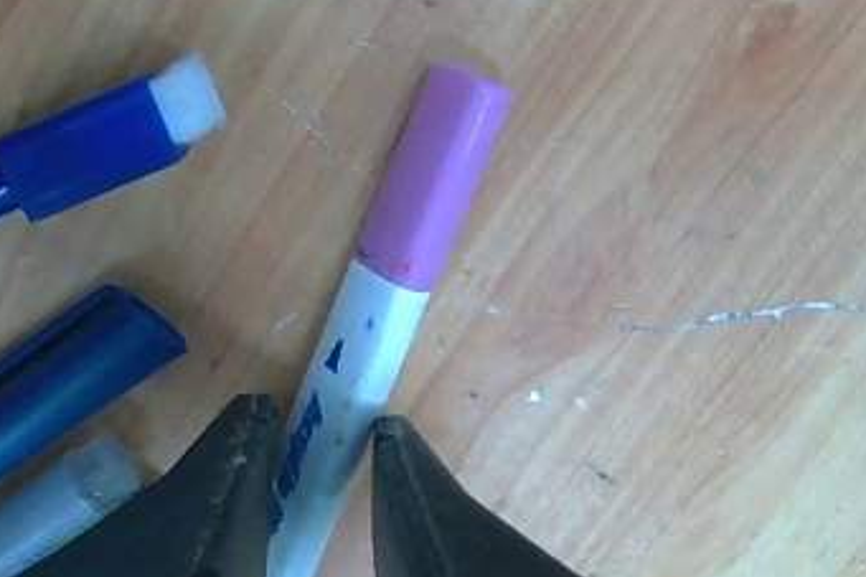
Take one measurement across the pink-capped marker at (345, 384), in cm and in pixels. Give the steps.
Physical span ≈ 1.2 cm
Edge pixels: (309, 369), (384, 400)
Apparent span = √((384 − 309)² + (400 − 369)²) = 81 px
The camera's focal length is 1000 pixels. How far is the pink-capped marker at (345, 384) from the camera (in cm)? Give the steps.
Distance = focal length × physical span ÷ apparent span = 1000 × 1.2 ÷ 81 = 14.8 cm
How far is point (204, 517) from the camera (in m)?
0.096
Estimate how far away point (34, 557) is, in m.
0.148
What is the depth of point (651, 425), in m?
0.157
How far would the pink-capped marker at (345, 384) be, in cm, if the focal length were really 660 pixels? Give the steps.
Distance = focal length × physical span ÷ apparent span = 660 × 1.2 ÷ 81 = 9.8 cm
